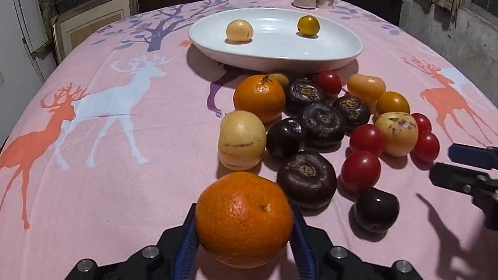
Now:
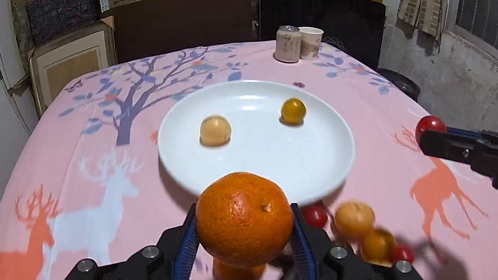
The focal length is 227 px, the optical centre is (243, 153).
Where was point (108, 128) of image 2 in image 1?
[140, 43]
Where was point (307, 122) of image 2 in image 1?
[321, 36]
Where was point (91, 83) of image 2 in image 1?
[121, 24]
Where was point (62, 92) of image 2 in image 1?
[92, 34]
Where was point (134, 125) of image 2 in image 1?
[164, 39]
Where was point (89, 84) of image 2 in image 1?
[119, 25]
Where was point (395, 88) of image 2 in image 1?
[405, 33]
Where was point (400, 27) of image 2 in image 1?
[418, 2]
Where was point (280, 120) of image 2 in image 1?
[297, 33]
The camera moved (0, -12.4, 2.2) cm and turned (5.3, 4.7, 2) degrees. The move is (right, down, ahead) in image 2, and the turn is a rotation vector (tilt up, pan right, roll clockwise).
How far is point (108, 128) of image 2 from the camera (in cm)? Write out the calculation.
Match in image 1: (140, 43)
Lens distortion: too large to triangulate
Depth by eye ≈ 34.0 cm
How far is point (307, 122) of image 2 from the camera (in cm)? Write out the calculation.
Match in image 1: (321, 36)
Lens distortion: too large to triangulate
Depth by eye ≈ 34.3 cm
